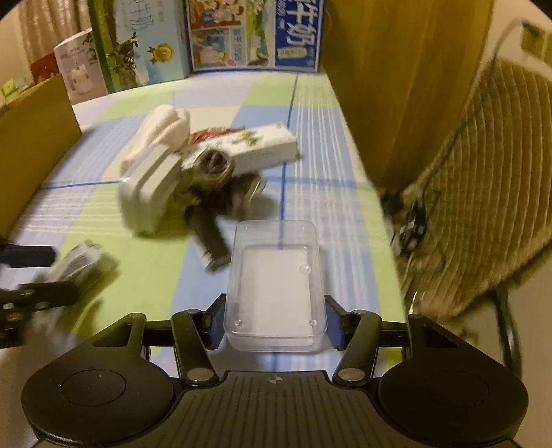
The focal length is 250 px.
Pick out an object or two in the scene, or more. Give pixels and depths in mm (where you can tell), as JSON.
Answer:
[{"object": "cardboard box", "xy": [30, 138]}, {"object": "quilted chair", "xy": [489, 193], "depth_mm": 429}, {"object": "clear plastic box", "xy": [276, 275]}]

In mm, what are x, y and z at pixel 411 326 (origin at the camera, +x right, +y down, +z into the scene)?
(47, 31, 77)

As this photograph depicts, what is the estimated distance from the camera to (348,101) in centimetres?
59.9

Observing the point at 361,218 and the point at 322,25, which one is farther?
the point at 322,25

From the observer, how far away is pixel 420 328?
7.5 centimetres

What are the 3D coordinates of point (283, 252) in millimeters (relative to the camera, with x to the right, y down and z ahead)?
(5, 9, 165)

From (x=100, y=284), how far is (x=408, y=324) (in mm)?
216

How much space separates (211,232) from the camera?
198 millimetres

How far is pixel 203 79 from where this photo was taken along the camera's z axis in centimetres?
44.4

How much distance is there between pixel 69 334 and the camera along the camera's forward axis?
147 mm

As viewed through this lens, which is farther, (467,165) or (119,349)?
(467,165)

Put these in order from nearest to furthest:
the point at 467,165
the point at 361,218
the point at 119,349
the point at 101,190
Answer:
the point at 119,349, the point at 361,218, the point at 101,190, the point at 467,165

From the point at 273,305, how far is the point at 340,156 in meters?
0.201

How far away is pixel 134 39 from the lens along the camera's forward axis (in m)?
0.353

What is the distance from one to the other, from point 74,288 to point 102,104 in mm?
482

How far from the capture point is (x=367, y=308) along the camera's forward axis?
17.0cm

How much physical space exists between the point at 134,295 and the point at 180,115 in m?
0.170

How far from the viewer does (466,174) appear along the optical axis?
0.509 metres
